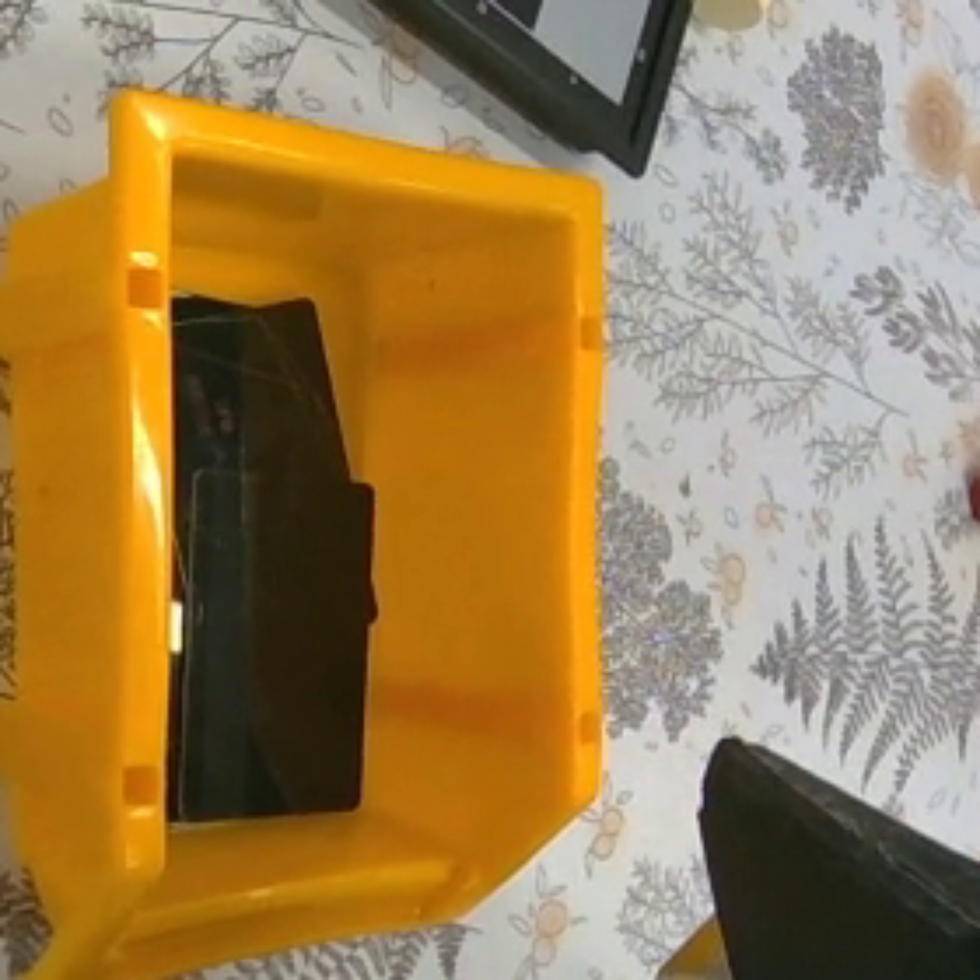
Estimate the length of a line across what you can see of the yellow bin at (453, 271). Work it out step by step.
Real size ~ 18.0 cm
Opposite edges: (285, 121), (299, 943)
Apparent size = sqrt((299 - 285)**2 + (943 - 121)**2) = 822 px
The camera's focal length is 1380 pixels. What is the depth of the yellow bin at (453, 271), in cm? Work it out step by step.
Distance = focal length * real size / apparent size = 1380 * 18.0 / 822 = 30.2 cm
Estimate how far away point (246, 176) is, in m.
0.260
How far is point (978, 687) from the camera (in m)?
0.550
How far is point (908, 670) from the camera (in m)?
0.521
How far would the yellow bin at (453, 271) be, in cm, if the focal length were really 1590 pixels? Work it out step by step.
Distance = focal length * real size / apparent size = 1590 * 18.0 / 822 = 34.8 cm
